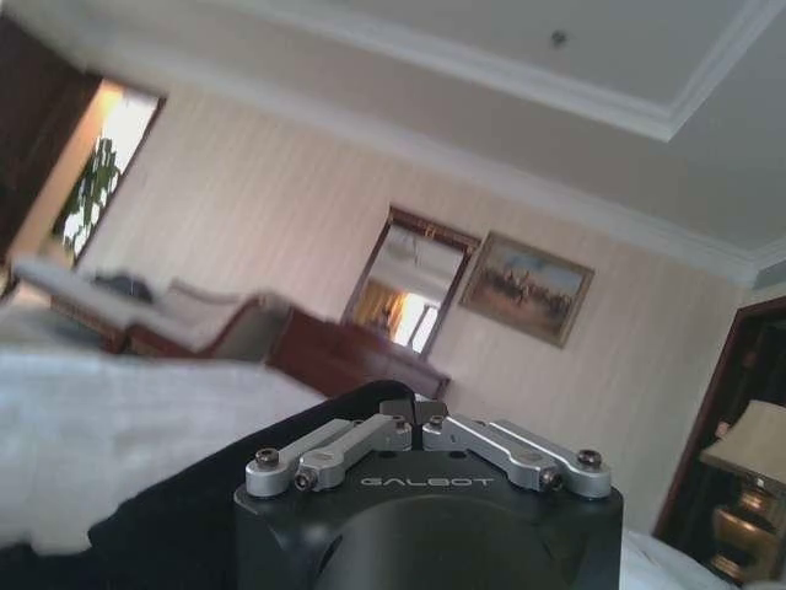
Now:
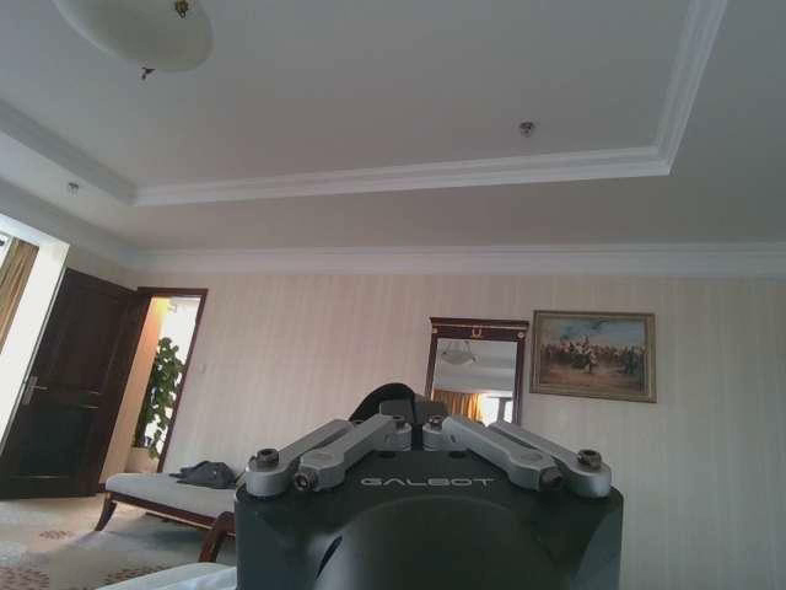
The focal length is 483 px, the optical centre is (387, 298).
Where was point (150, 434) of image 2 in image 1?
[70, 229]
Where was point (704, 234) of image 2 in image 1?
[669, 213]
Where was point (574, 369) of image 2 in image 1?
[505, 297]
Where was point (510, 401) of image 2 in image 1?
[435, 309]
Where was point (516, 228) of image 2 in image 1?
[504, 144]
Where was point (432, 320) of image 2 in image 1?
[392, 208]
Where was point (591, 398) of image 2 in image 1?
[509, 327]
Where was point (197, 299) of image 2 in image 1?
[153, 101]
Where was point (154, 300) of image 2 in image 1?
[103, 88]
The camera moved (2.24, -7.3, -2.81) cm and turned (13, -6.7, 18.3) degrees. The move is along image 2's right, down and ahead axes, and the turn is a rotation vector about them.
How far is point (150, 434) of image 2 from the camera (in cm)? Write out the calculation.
In image 1: (70, 229)
Lens distortion: small
With the camera's turn undone = (70, 229) rotated by (-13, 6.7, -18.3) degrees = (152, 428)
Disparity in y = 428 − 434 = -6 px, too small to triangulate
Depth by eye ≈ 536.1 cm
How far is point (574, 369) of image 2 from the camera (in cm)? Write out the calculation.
In image 1: (505, 297)
Lens distortion: small
With the camera's turn undone = (505, 297) rotated by (-13, 6.7, -18.3) degrees = (580, 360)
Disparity in y = 360 − 369 = -9 px, too small to triangulate
Depth by eye ≈ 333.3 cm
